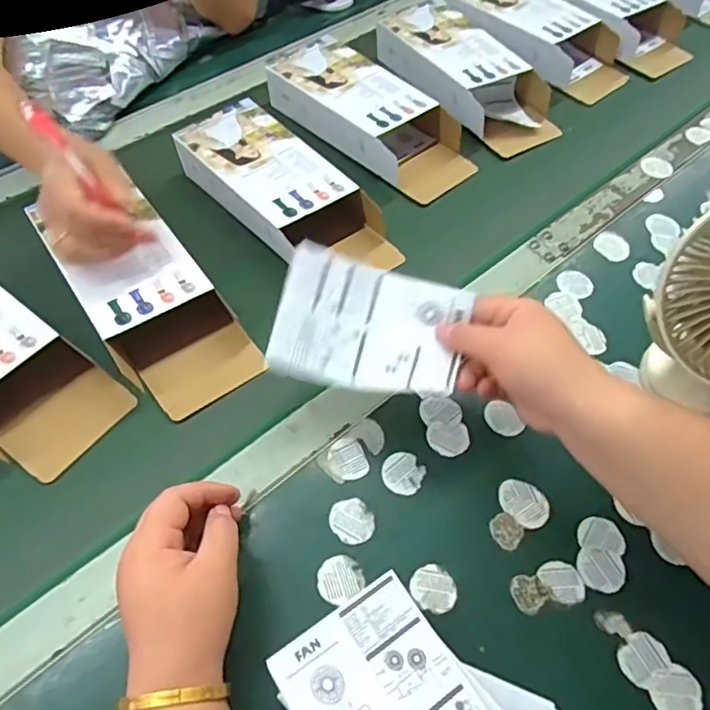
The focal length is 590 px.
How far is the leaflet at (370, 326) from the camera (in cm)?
42.3
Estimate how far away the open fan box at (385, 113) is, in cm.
64.2
